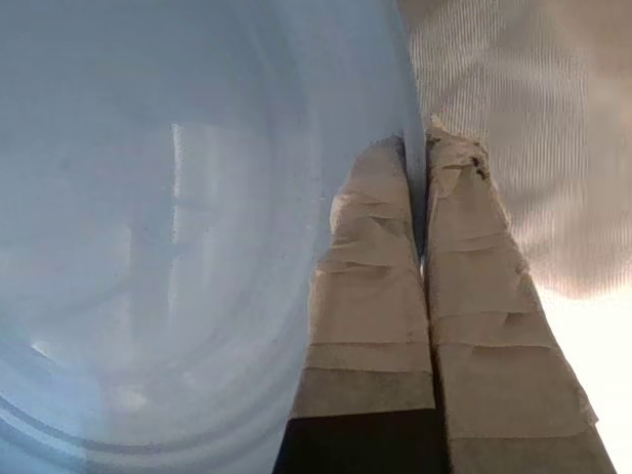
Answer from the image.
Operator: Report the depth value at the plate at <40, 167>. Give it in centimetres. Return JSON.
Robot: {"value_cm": 20.0}
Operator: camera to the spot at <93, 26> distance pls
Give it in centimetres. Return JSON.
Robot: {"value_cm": 18.1}
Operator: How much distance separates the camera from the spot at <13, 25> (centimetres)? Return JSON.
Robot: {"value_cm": 18.6}
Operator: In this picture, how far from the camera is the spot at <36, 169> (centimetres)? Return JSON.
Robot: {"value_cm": 20.0}
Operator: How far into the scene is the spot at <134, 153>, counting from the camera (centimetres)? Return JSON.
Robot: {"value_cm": 19.1}
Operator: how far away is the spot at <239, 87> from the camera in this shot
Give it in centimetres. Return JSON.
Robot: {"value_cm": 16.9}
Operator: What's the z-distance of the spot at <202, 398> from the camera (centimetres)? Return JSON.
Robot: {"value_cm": 19.0}
